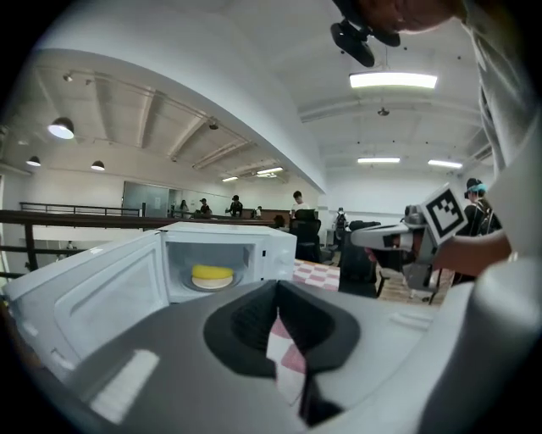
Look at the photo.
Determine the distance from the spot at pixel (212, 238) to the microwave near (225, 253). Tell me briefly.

roughly 0.29 m

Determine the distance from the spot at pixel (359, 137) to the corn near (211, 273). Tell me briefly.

roughly 4.25 m

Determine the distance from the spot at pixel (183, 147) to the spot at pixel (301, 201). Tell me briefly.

roughly 4.54 m

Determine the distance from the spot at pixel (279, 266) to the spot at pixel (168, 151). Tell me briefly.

roughly 5.84 m

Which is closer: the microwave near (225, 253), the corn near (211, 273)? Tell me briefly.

The nearer one is the corn.

